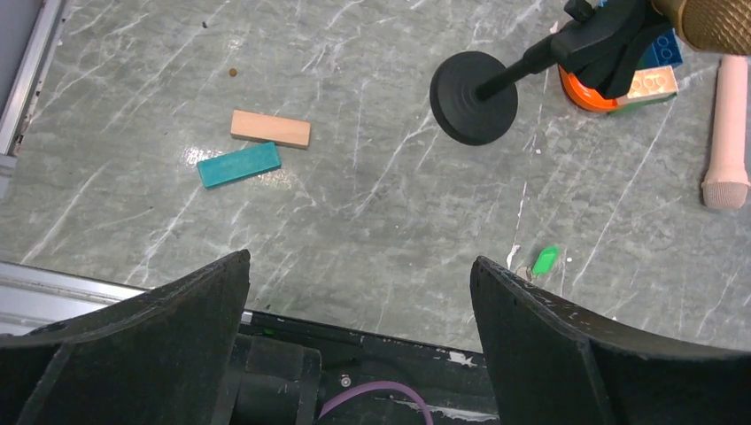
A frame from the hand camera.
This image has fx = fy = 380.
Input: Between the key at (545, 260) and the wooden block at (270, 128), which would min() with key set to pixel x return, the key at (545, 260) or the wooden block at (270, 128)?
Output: the wooden block
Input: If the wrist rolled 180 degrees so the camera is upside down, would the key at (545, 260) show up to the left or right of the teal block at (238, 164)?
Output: left
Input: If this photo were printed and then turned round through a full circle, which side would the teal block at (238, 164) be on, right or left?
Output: left
